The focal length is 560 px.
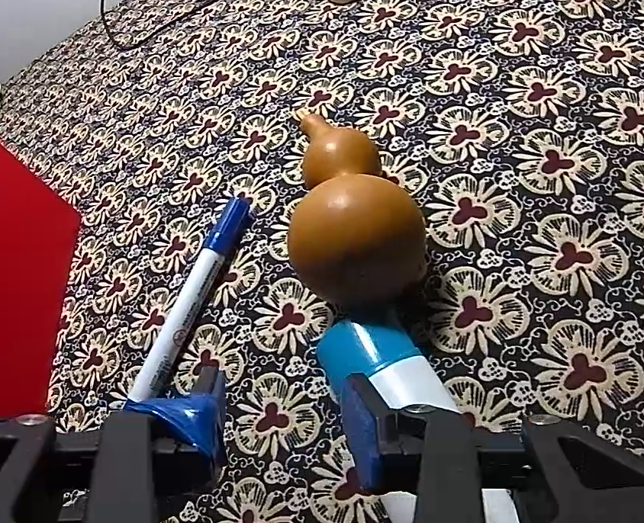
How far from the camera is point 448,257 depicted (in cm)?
24.8

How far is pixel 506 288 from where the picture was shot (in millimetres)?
227

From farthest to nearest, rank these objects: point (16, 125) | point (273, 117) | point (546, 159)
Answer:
point (16, 125) → point (273, 117) → point (546, 159)

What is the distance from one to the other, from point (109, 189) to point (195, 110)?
0.290 feet

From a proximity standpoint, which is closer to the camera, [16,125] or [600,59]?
[600,59]

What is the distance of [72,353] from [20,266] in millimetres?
66

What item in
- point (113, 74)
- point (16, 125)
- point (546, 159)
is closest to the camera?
point (546, 159)

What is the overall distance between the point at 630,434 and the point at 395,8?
306 millimetres

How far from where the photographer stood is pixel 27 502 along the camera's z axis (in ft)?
0.211

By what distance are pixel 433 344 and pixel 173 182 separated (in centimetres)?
21.9

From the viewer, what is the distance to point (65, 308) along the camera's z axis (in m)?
0.356

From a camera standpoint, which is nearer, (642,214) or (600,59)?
(642,214)

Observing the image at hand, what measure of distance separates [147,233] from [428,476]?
31.0 cm

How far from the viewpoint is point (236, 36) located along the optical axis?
1.439 ft

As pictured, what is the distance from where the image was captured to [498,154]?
0.259 meters

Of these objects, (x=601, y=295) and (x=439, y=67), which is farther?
(x=439, y=67)

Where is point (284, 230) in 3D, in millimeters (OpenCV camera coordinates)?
(-19, -16, 301)

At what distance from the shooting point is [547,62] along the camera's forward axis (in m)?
0.279

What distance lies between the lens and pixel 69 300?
1.177 ft

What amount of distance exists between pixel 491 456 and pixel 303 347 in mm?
175

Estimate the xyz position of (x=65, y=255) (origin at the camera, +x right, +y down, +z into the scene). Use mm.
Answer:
(-181, -3, 376)

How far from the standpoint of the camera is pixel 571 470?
0.071 m

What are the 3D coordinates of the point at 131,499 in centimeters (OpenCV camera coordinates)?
(-2.4, 3.1, 6.6)
